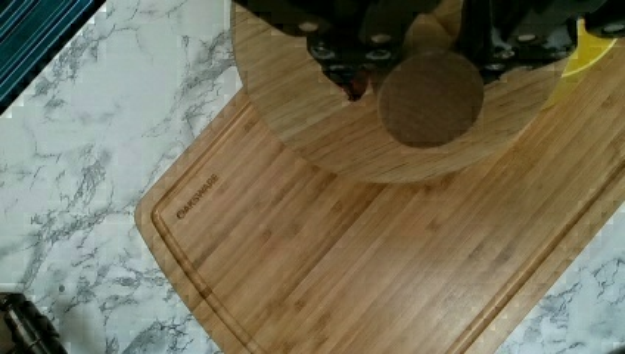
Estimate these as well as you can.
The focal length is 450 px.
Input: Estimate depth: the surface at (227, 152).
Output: Around 40.1 cm.
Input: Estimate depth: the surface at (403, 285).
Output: Around 34.4 cm.
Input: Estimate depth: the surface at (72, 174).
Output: Around 45.2 cm.
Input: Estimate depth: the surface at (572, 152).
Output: Around 34.2 cm.
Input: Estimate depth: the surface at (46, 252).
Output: Around 44.1 cm.
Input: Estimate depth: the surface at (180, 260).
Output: Around 38.8 cm.
